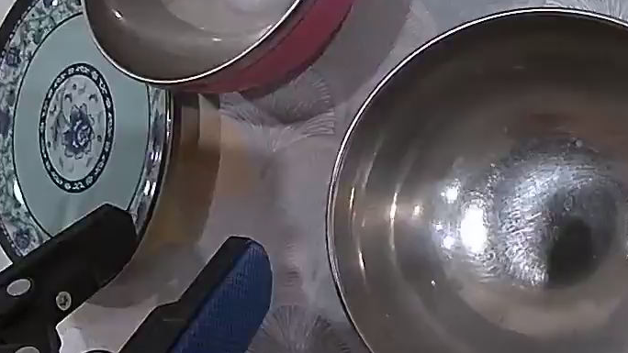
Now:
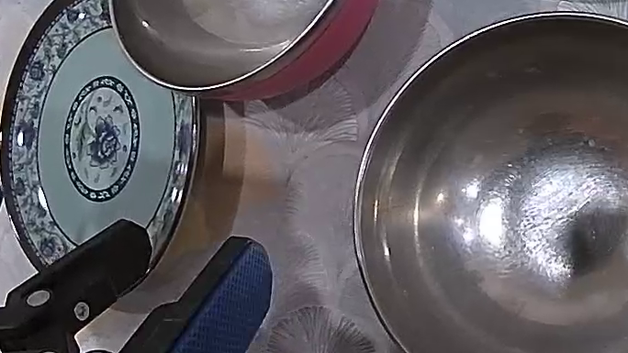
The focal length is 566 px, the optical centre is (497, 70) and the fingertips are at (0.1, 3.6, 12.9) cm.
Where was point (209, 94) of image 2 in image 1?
[182, 87]
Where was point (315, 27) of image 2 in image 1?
[292, 15]
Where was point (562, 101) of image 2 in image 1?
[549, 100]
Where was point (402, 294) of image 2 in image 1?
[378, 303]
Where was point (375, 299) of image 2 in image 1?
[348, 307]
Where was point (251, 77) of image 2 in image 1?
[226, 68]
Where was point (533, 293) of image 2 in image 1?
[516, 301]
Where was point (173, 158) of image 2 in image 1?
[147, 150]
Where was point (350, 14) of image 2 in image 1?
[328, 1]
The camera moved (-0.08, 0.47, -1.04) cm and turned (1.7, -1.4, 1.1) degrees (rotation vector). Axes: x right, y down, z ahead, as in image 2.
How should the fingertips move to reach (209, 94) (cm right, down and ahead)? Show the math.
Match in image 1: (182, 87)
Lens distortion: significant, but it mostly cancels in the depth
Corrected for the turn = (182, 87) rotated by (-1.7, 1.4, -1.1) degrees = (200, 109)
Parallax in y = 109 - 94 = 15 px
Pixels from centre = 109 - 70 = 39 px
Depth = (focal length * move down - pixels from centre * move ahead) / parallax = (566 * 0.47 - 39 * (-1.04)) / 15 = (266.02 - (-40.56)) / 15 = 306.58 / 15 = 20.4 cm
Right of the camera ≈ -11.4 cm
Down from the camera ≈ 1.0 cm
Offset = (right, down, depth) - fingertips = (-11.4, 1.0, 20.4) - (0.1, 3.6, 12.9) = (-11.5, -2.6, 7.5) cm
Is that point where the fingertips would close? no
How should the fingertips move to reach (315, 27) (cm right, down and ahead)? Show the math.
Match in image 1: (292, 15)
Lens distortion: small
Corrected for the turn = (292, 15) rotated by (-1.7, 1.4, -1.1) degrees = (307, 36)
Parallax in y = 36 - 27 = 9 px, too small to triangulate
Depth ≈ 19.1 cm
Right of the camera ≈ -6.4 cm
Down from the camera ≈ -1.5 cm
Offset = (right, down, depth) - fingertips = (-6.4, -1.5, 19.1) - (0.1, 3.6, 12.9) = (-6.5, -5.1, 6.2) cm
Is that point where the fingertips would close? no
